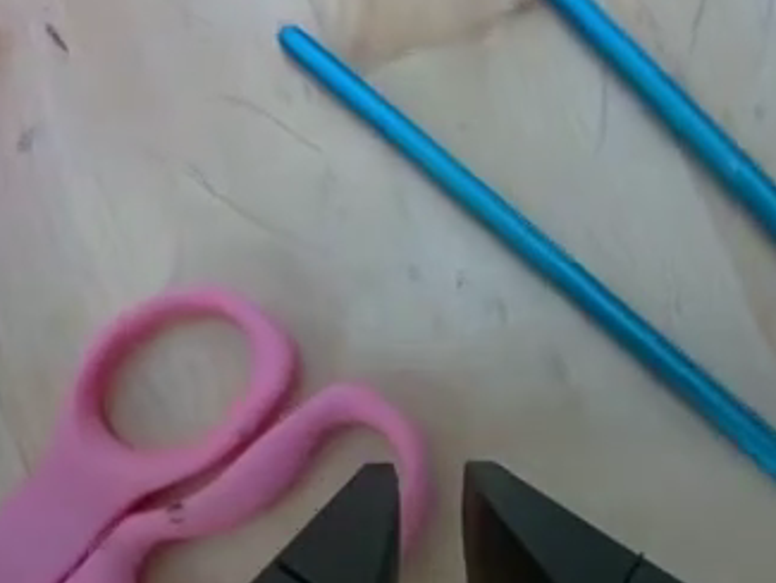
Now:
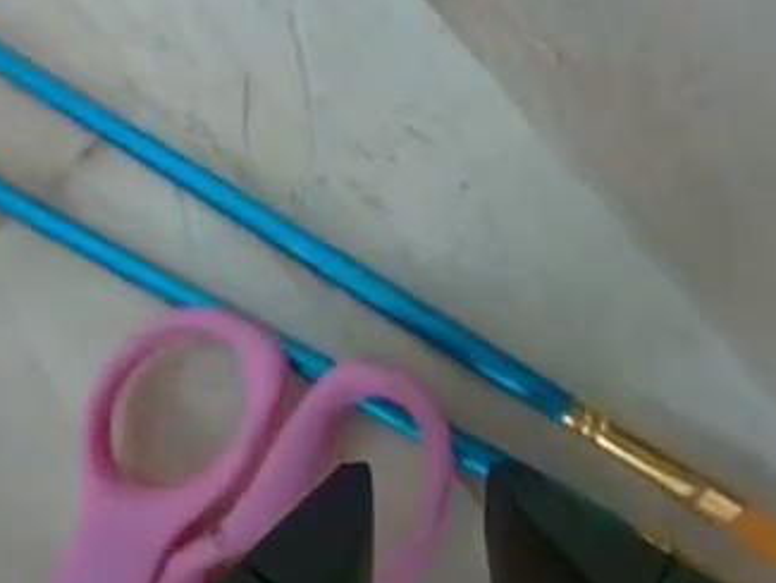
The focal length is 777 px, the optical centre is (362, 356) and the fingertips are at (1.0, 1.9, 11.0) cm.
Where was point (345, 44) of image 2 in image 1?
out of view
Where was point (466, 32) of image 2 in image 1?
out of view
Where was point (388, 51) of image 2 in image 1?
out of view
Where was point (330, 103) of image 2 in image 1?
out of view
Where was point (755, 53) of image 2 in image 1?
out of view
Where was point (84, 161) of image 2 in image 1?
[515, 15]
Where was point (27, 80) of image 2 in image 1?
out of view
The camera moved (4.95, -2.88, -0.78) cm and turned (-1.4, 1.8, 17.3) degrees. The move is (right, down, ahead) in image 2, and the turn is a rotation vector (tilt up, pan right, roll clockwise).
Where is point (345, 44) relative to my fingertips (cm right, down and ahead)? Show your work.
Match in image 1: out of view, so can't triangulate
Estimated depth ≈ 12.6 cm
Right of the camera = (x - centre x) × depth / focal length = (345 - 362) × 12.6 / 777 = -0.3 cm
Down from the camera = (y - centre y) × depth / focal length = (44 - 356) × 12.6 / 777 = -5.1 cm
Offset = (right, down, depth) - fingertips = (-0.3, -5.1, 12.6) - (1.0, 1.9, 11.0) = (-1.3, -7.0, 1.6) cm
If I closed now, would that point be between the fingertips? no
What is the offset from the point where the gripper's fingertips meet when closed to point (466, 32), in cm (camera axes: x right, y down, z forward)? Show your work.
Match in image 1: out of view, so can't triangulate
Estimated depth ≈ 12.5 cm
Right of the camera = (x - centre x) × depth / focal length = (466 - 362) × 12.5 / 777 = 1.7 cm
Down from the camera = (y - centre y) × depth / focal length = (32 - 356) × 12.5 / 777 = -5.2 cm
Offset = (right, down, depth) - fingertips = (1.7, -5.2, 12.5) - (1.0, 1.9, 11.0) = (0.7, -7.1, 1.5) cm
If I closed now, would that point be between the fingertips? no
